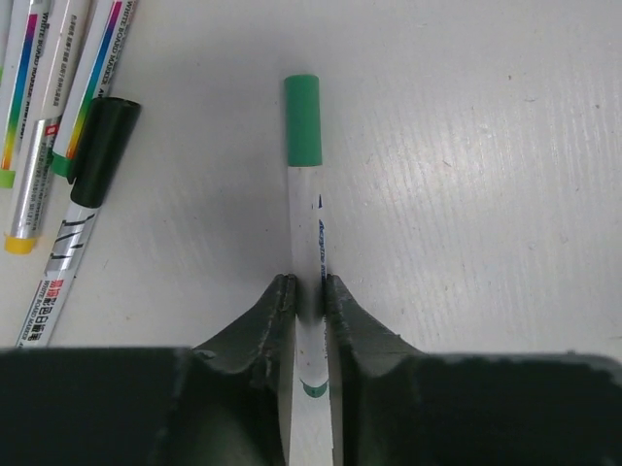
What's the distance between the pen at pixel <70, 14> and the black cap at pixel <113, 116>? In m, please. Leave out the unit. 0.035
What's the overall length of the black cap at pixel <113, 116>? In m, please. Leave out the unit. 0.041
